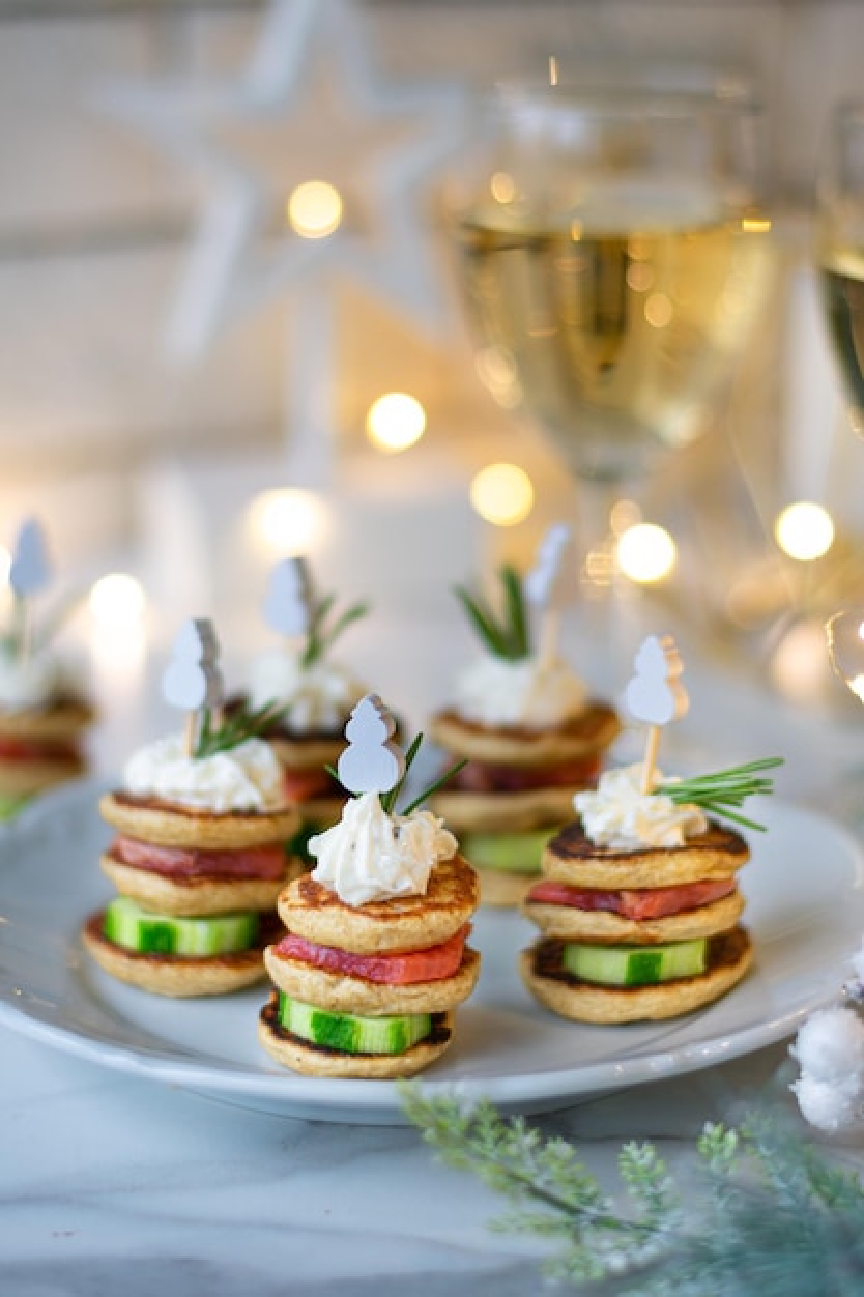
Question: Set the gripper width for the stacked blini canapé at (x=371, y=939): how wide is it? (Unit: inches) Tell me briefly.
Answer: 1.5 inches or so.

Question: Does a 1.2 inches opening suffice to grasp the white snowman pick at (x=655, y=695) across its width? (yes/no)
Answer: yes

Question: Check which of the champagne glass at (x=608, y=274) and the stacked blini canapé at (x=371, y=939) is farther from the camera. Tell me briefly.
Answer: The champagne glass, by depth.

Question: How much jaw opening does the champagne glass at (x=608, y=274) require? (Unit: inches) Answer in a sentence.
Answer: I'd estimate 3.1 inches.

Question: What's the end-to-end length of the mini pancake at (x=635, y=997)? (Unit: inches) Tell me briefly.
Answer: Roughly 1.6 inches at its longest.

